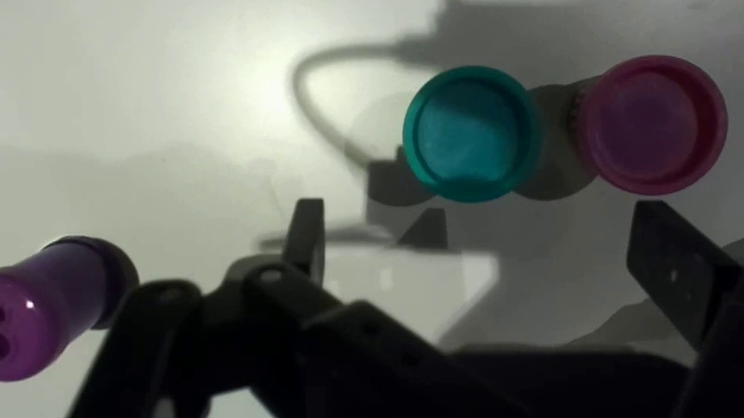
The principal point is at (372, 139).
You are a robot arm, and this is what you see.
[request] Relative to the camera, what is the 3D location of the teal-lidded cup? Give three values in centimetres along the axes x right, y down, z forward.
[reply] (3.8, -0.3, 21.5)
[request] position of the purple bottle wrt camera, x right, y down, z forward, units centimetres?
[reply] (-13.8, 6.9, 22.7)
